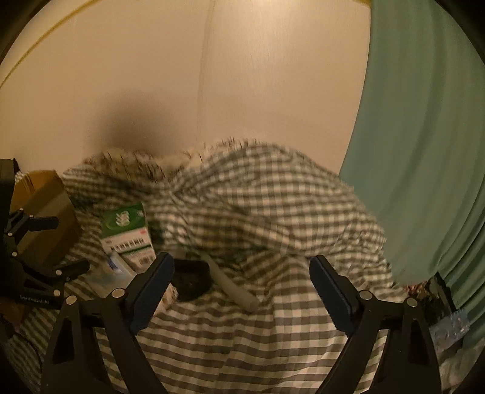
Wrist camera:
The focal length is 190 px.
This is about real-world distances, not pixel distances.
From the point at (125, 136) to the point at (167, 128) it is 11.3 centimetres.
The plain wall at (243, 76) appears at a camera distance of 30.5 centimetres.
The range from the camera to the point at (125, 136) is 36.0 centimetres.
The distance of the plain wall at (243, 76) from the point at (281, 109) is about 10.5 centimetres.
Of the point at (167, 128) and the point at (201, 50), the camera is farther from the point at (167, 128).
